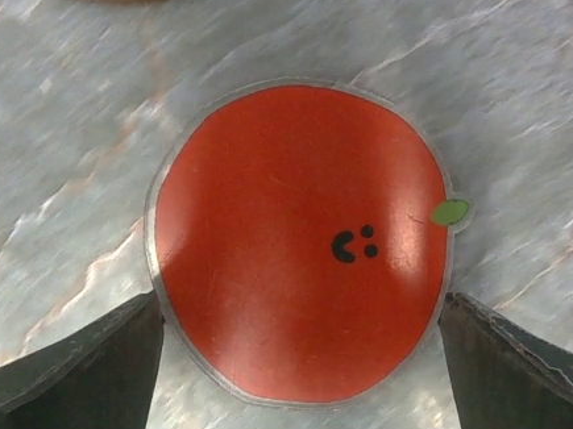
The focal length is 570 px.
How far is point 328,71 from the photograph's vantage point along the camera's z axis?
14.2cm

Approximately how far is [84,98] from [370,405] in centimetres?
11.2

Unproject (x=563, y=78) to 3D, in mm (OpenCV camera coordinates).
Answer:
(69, -34, 140)

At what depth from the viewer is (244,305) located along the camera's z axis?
147 millimetres

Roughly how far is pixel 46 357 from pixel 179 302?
0.171 feet

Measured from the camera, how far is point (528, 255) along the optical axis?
14.7cm

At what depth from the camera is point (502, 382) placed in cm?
10.1

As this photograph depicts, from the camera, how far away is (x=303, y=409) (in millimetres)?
158

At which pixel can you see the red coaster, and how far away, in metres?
[298, 240], 0.143 metres

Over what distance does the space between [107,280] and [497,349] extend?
0.102 metres

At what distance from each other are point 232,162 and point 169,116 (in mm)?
21

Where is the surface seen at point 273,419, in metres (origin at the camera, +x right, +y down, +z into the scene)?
(-0.004, 0.058, 0.159)

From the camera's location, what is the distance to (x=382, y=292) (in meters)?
0.145

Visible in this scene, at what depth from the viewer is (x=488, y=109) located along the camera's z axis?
0.142 m

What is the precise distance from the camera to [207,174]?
0.142m
